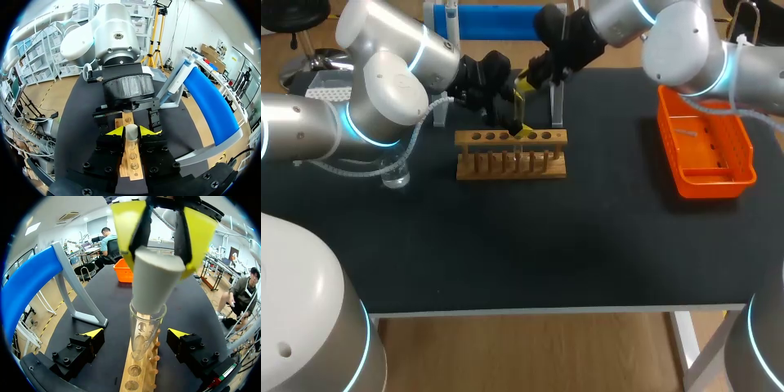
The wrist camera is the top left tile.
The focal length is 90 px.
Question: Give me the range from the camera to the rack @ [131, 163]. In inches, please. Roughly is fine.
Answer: 7 in

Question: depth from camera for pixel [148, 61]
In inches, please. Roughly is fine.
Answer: 70 in

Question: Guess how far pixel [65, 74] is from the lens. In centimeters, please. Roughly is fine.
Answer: 173 cm

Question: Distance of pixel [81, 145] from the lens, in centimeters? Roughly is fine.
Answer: 26 cm

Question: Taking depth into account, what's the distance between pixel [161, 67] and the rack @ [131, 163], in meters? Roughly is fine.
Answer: 2.33 m

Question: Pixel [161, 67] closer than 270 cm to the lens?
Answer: Yes

